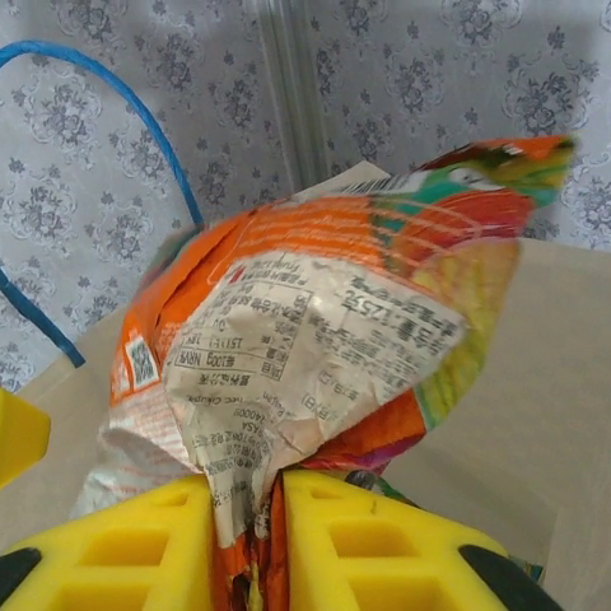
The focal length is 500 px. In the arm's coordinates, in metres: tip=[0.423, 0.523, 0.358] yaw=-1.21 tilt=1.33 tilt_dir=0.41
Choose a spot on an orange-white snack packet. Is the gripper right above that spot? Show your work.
Orange-white snack packet: at (307, 337)
Going straight down, the gripper lands at: (250, 494)
Gap right in the picture: about 0.017 m
Gap up in the picture: about 0.011 m
Picture right, in the arm's axes = (cos(yaw), sin(yaw)) = (cos(-1.21), sin(-1.21)) = (0.353, -0.936)
Picture up, in the arm's axes = (-sin(yaw), cos(yaw)) = (0.936, 0.353)
Move = gap right * picture right + gap up * picture up = 0.017 * (0.353, -0.936) + 0.011 * (0.936, 0.353) = (0.016, -0.012) m
Target = tip + move = (0.423, 0.523) + (0.016, -0.012) = (0.439, 0.511) m
Distance to move = sqrt(0.016^2 + (-0.012)^2) = 0.02000 m
Lined up (within 0.02 m)? 0.02000 >= 0.02, so no
